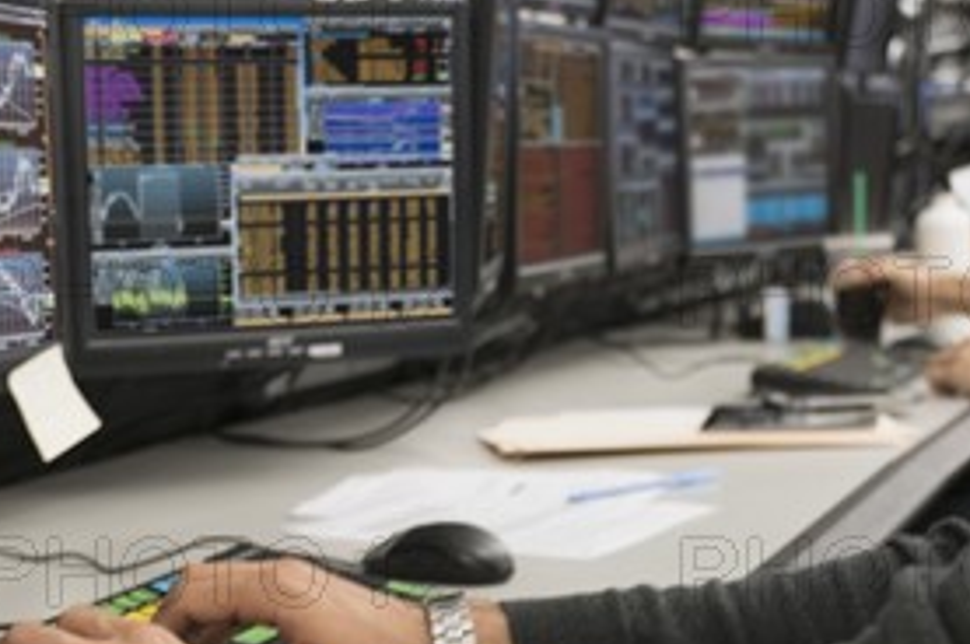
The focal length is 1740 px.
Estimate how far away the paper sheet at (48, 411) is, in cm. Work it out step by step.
Opposite edges: (25, 359), (72, 450)
True size ≈ 9.9 cm
Size in the image = √((72 - 25)² + (450 - 359)²) = 102 px
Distance from the camera = focal length · true size / size in the image = 1740 · 9.9 / 102 = 168.9 cm
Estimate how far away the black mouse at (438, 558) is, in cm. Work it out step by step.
Opposite edges: (361, 557), (514, 557)
True size ≈ 12.5 cm
Size in the image = 514 - 361 = 153 px
Distance from the camera = focal length · true size / size in the image = 1740 · 12.5 / 153 = 142.2 cm
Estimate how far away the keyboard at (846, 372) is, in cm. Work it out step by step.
Opposite edges: (751, 370), (922, 370)
True size ≈ 24.9 cm
Size in the image = 922 - 751 = 171 px
Distance from the camera = focal length · true size / size in the image = 1740 · 24.9 / 171 = 253.4 cm
